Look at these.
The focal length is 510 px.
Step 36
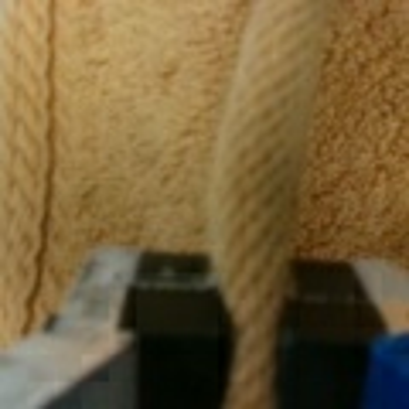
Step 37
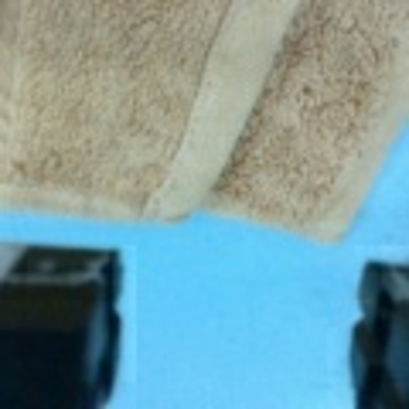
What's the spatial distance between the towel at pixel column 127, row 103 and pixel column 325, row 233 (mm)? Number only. 78
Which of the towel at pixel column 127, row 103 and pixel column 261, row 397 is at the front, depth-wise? towel at pixel column 127, row 103
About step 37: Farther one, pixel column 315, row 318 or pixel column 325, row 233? pixel column 315, row 318
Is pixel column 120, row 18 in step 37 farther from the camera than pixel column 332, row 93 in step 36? yes
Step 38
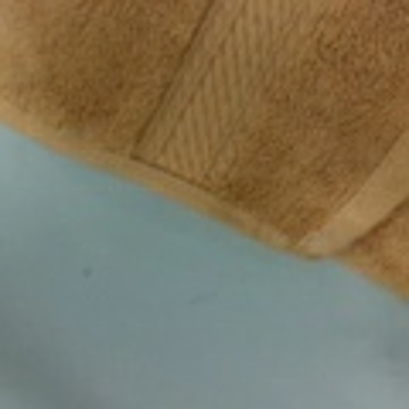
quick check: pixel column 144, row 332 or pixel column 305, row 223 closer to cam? pixel column 305, row 223
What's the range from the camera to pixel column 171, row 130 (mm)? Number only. 155
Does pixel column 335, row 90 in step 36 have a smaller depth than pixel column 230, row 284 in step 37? yes
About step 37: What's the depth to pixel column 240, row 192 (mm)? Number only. 158
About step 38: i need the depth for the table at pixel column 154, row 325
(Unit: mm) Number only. 223
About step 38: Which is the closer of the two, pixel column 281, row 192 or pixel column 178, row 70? pixel column 178, row 70
